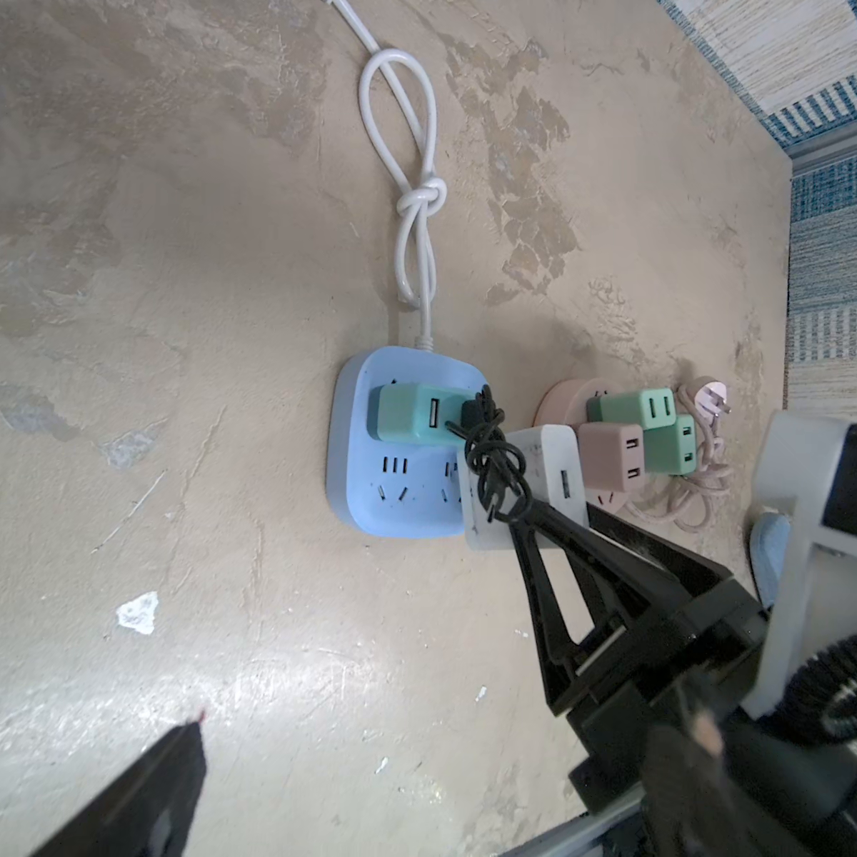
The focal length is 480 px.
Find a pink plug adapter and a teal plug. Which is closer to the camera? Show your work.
Pink plug adapter: pixel (607, 441), depth ≈ 34.8 cm
Teal plug: pixel (417, 408), depth ≈ 24.8 cm
Compare the depths: 24.8 < 34.8
Closer to the camera: teal plug
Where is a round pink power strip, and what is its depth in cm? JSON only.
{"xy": [564, 403], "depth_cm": 36.9}
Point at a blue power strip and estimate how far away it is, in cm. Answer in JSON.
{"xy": [388, 483], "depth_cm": 27.3}
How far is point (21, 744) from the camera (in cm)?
20.0
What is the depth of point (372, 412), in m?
0.267
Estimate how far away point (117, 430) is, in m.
0.213
